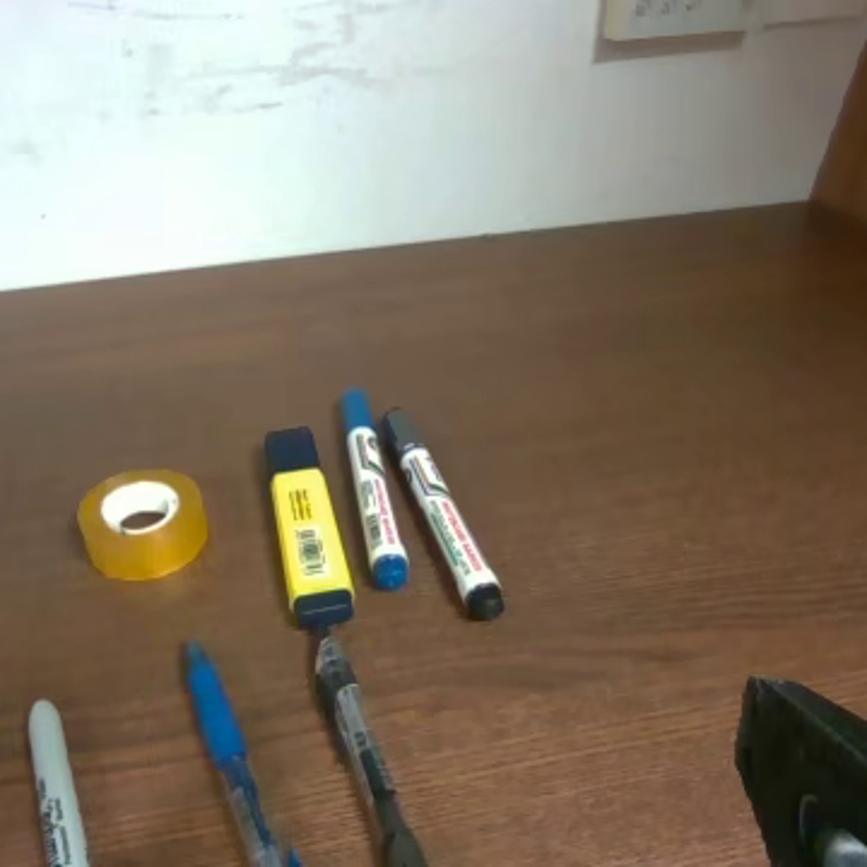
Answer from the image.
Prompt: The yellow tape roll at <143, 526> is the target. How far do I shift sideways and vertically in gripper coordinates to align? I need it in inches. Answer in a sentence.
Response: The in-plane displacement from the gripper axis to the yellow tape roll at <143, 526> amounts to 4 inches to the left and 5 inches down.

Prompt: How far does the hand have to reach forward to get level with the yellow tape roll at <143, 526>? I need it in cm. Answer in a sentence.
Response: The remaining forward travel before the fingers are even with the yellow tape roll at <143, 526> is 23 centimetres.

